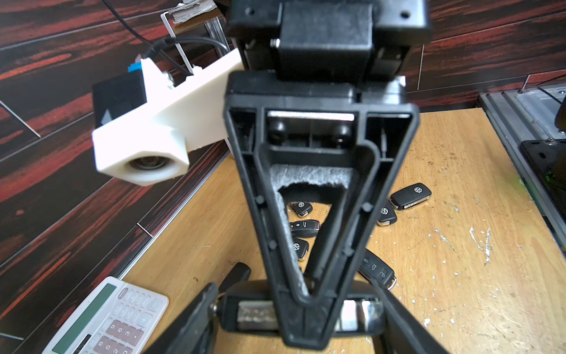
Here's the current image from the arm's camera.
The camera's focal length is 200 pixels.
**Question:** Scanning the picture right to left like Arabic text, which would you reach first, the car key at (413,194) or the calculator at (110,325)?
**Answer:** the car key

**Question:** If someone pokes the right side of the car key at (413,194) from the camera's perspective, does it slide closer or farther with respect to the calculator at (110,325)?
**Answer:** closer

